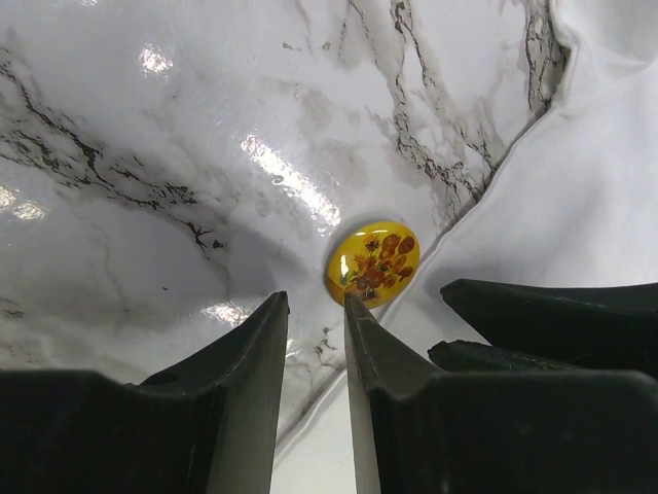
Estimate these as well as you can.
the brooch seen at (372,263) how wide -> 4 centimeters
